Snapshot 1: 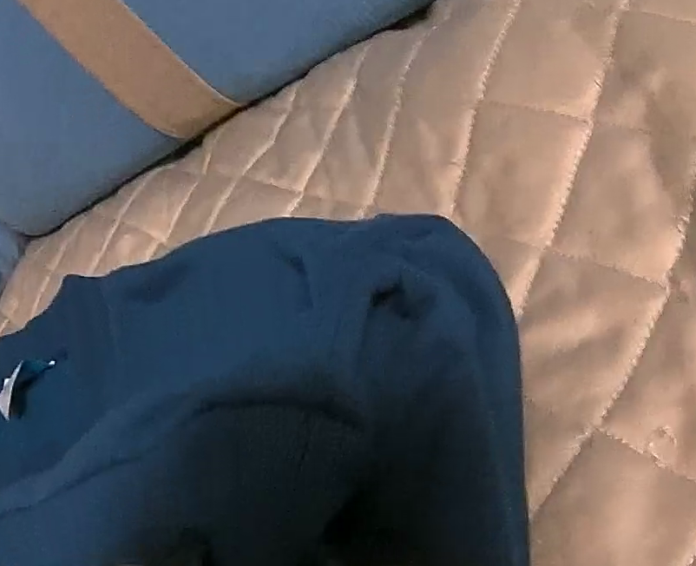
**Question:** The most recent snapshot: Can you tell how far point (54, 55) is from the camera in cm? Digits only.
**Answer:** 30.4

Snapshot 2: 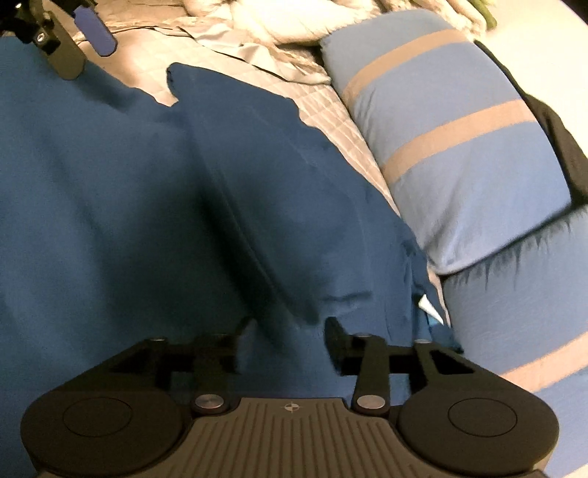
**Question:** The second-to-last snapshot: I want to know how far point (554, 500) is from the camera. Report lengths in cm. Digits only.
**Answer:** 16.2

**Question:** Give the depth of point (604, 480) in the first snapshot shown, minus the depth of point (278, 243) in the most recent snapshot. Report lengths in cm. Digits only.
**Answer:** -5.0

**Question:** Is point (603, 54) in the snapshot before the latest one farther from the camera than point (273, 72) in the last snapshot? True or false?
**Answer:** false

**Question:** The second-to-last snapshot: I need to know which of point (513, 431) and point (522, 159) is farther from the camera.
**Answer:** point (522, 159)

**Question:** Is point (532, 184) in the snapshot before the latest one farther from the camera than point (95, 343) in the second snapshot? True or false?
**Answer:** true

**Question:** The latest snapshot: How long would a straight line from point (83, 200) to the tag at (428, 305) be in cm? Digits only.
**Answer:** 34.9

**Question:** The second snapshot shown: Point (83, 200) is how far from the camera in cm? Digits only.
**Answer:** 13.6

